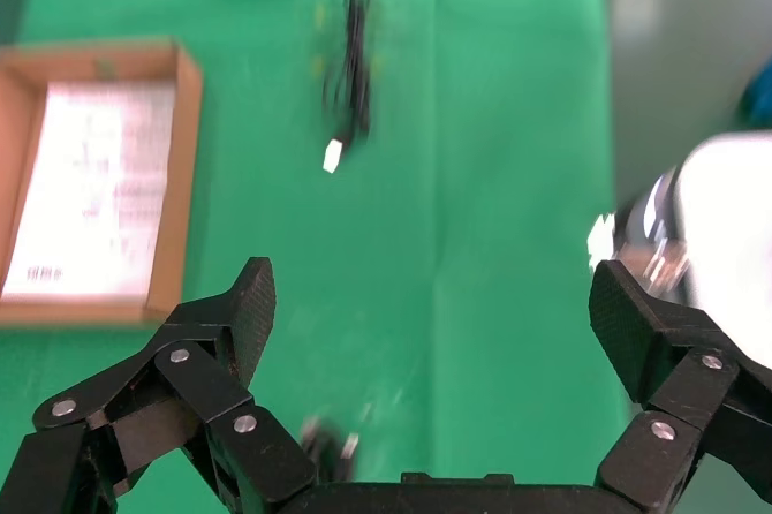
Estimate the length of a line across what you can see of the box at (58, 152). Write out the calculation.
Physical size ~ 24.9 cm
Endpoints: (58, 45), (58, 323)
Apparent size = 323 - 45 = 278 px
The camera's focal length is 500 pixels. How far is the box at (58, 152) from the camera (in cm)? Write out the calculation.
Depth = focal length * physical size / apparent size = 500 * 24.9 / 278 = 44.8 cm
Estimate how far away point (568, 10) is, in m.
0.453
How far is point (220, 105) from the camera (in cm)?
45.4
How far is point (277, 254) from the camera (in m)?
0.418
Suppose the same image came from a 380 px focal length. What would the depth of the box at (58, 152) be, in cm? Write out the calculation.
Depth = focal length * physical size / apparent size = 380 * 24.9 / 278 = 34.0 cm
